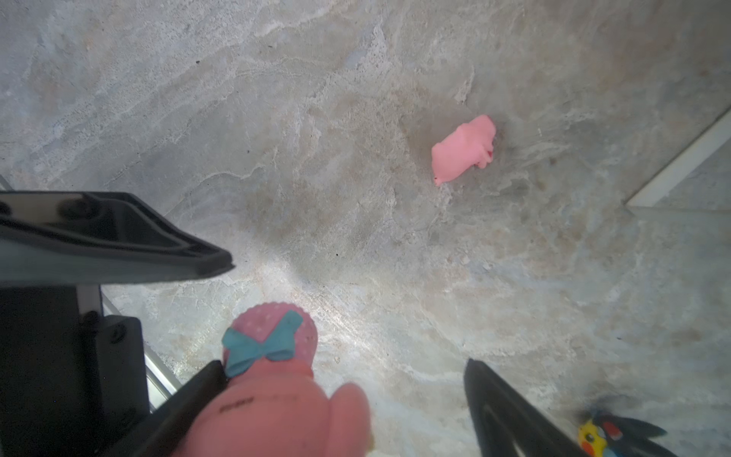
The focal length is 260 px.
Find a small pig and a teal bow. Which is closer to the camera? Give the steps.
Small pig: at (464, 149), depth: about 17.0 cm
Teal bow: at (282, 344), depth: about 8.7 cm
Depths: 8.7 < 17.0
Answer: teal bow
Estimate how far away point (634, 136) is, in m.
0.17
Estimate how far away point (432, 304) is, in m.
0.21
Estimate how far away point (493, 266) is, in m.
0.20
